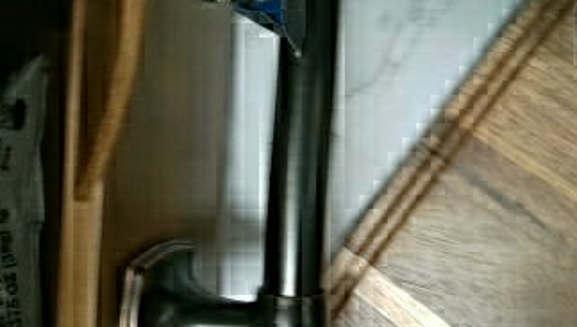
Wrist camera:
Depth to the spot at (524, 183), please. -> 0.224 meters
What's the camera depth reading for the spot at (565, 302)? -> 0.222 meters
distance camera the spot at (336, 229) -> 0.255 meters
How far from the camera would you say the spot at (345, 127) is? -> 0.254 meters
